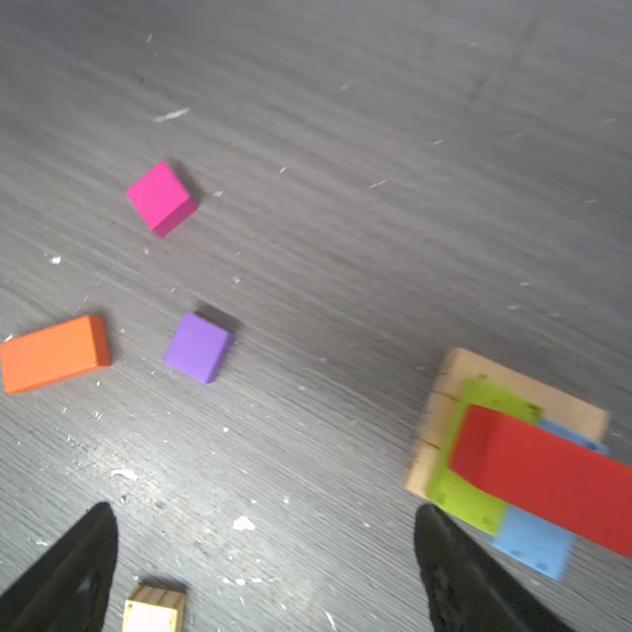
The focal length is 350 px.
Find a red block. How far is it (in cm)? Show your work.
Location: (561, 481)
Opposite edges: (541, 517), (573, 443)
Size in the image = √((573 - 541)² + (517 - 443)²) = 81 px
Real size ≈ 2.8 cm
Distance from the camera = focal length · real size / size in the image = 350 · 2.8 / 81 = 12.1 cm
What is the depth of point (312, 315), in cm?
20.6
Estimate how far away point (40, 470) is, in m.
0.22
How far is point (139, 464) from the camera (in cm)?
21.0
